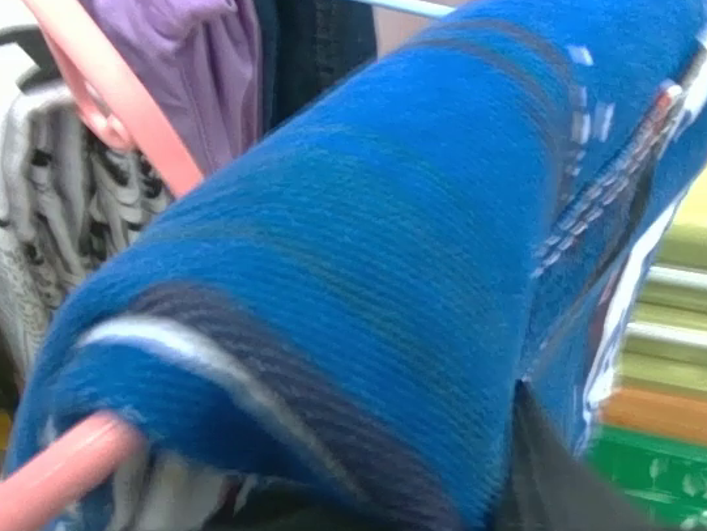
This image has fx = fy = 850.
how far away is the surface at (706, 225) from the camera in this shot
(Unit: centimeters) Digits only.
44.8
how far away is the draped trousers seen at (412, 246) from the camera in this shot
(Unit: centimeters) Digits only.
8.8
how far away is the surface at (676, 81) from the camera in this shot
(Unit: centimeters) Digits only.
13.7
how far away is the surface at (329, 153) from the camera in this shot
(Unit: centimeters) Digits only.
9.4
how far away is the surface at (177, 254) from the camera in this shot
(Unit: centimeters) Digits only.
8.6
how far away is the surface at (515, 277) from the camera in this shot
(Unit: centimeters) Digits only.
9.6
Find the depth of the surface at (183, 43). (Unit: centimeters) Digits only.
29.1
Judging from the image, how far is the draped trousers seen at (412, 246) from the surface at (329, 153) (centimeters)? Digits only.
1.5
